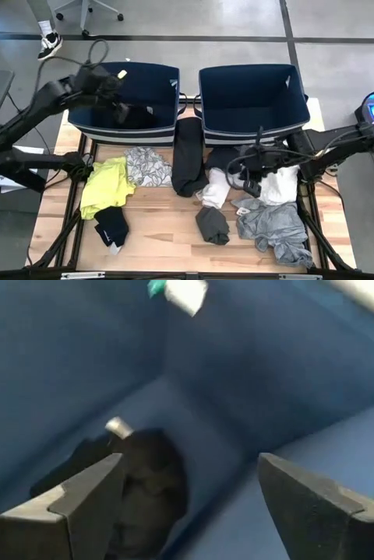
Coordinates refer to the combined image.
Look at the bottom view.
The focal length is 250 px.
### What's the depth to the black soft garment located at (145, 490)?
approx. 0.294 meters

### What's nearer the camera in this picture, the surface at (121, 539) or the surface at (73, 530)?
the surface at (73, 530)

### Is the surface at (161, 463) further back in the scene than the surface at (279, 543)?
yes

### Work out how far the surface at (89, 440) is from the camera's viewpoint.
approx. 0.361 meters

### What distance separates the surface at (157, 320) from the camera?
approx. 0.314 meters

### i need the depth for the surface at (238, 293)
approx. 0.237 meters

